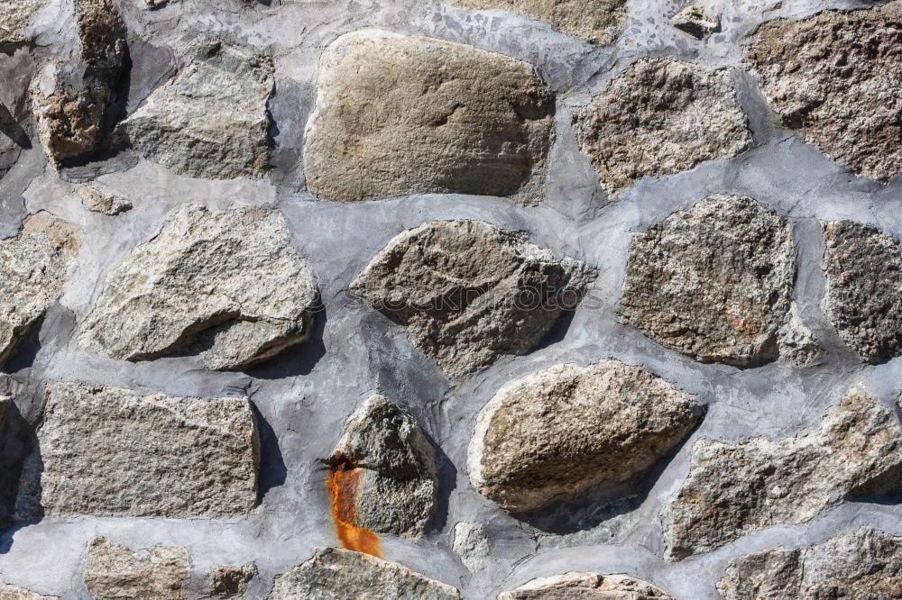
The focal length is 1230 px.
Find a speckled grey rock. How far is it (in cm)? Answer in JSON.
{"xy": [470, 290], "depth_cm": 154.4}
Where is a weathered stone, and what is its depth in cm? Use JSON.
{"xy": [425, 122], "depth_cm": 153.9}
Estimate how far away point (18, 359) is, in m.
1.62
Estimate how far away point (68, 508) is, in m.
1.60
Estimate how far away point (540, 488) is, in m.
1.55
